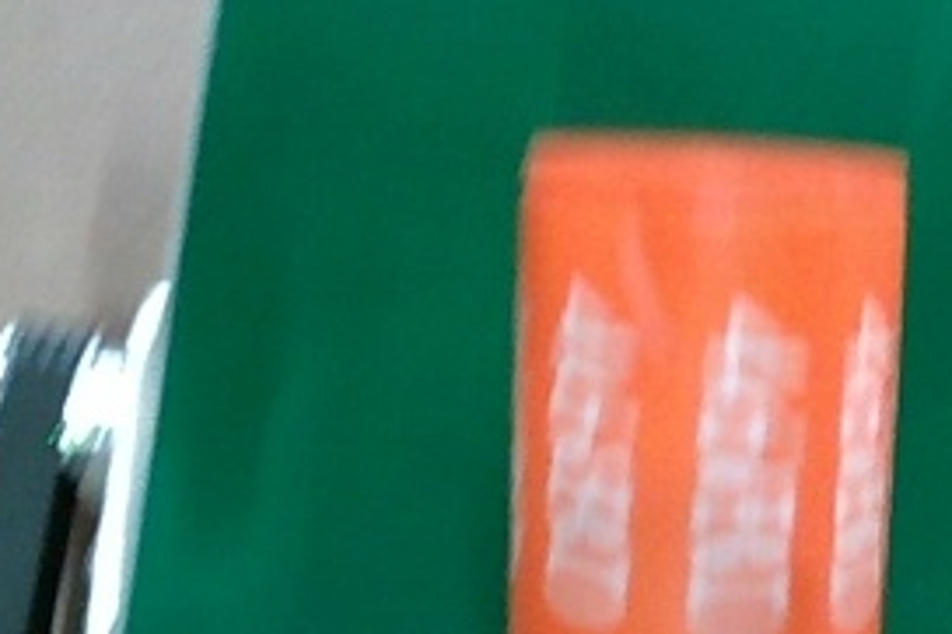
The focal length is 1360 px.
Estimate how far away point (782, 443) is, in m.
0.149
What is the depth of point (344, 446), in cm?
18.1
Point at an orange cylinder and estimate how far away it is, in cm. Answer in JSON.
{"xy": [712, 281], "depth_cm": 14.6}
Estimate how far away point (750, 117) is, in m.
0.182
